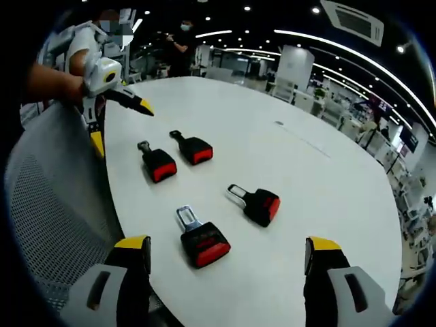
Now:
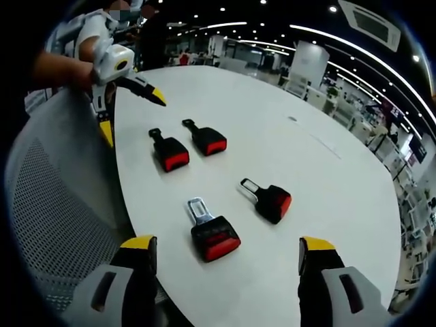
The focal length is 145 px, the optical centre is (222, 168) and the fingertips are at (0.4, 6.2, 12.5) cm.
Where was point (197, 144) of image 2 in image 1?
[184, 154]
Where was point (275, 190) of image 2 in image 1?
[263, 193]
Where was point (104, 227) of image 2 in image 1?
[97, 238]
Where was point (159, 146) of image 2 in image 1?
[147, 158]
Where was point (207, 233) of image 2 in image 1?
[196, 239]
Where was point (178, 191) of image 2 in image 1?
[167, 200]
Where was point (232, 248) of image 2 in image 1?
[222, 253]
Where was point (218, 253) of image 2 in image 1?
[208, 258]
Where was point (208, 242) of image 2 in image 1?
[198, 248]
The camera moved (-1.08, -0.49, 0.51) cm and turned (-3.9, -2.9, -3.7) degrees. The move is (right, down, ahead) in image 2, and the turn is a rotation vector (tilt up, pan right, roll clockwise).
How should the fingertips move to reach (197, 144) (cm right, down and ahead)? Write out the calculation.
In image 1: (184, 154)
Lens distortion: small
Without the rotation = (184, 154) rotated by (3.9, 2.9, 3.7) degrees = (193, 142)
Parallax in x = 193 - 197 = -4 px, too small to triangulate
Depth by eye ~ 29.9 cm
Right of the camera ~ -5.2 cm
Down from the camera ~ -5.2 cm
Offset = (right, down, depth) - fingertips = (-5.2, -5.2, 29.9) - (0.4, 6.2, 12.5) = (-5.6, -11.4, 17.4) cm
Is that point where the fingertips would close? no
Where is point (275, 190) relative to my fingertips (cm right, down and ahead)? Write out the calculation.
In image 1: (263, 193)
Lens distortion: small
Without the rotation = (263, 193) rotated by (3.9, 2.9, 3.7) degrees = (269, 186)
Parallax in x = 269 - 275 = -6 px, too small to triangulate
Depth by eye ~ 21.7 cm
Right of the camera ~ 8.5 cm
Down from the camera ~ 3.4 cm
Offset = (right, down, depth) - fingertips = (8.5, 3.4, 21.7) - (0.4, 6.2, 12.5) = (8.1, -2.8, 9.2) cm
Is that point where the fingertips would close? no
